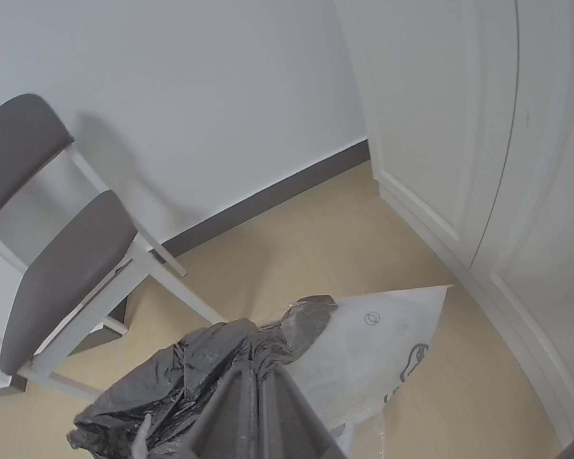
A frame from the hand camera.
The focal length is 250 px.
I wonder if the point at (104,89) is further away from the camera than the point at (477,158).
yes

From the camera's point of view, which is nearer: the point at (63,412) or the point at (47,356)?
the point at (47,356)

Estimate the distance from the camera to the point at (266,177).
approximately 87.9cm

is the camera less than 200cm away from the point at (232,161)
yes

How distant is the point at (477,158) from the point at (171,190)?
approximately 83.0cm

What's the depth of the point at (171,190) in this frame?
approximately 78.4cm

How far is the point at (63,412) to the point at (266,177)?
approximately 123.4cm

